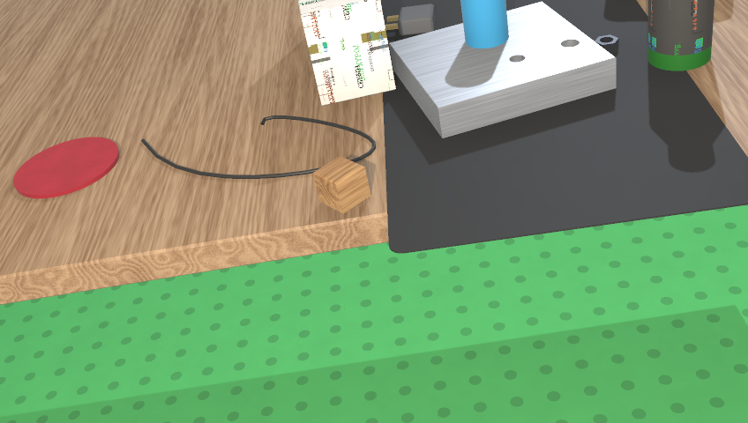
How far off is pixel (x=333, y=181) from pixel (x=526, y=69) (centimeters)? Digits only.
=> 21.1
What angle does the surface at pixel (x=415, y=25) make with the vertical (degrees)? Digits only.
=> 2
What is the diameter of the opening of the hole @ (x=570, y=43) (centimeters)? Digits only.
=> 1.6
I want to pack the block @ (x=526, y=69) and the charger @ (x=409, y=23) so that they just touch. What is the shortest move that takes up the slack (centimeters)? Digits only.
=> 6.1
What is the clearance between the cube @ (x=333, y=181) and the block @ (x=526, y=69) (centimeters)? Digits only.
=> 9.3
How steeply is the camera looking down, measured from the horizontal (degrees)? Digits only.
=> 35
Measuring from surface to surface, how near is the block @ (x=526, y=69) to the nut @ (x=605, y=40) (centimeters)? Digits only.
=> 1.8
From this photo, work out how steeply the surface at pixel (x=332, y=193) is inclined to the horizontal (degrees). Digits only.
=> 90
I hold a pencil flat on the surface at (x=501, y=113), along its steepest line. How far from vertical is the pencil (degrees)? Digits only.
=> 0
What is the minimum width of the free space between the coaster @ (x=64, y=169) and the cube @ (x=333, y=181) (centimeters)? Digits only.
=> 22.6
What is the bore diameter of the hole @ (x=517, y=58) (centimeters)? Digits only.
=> 1.4
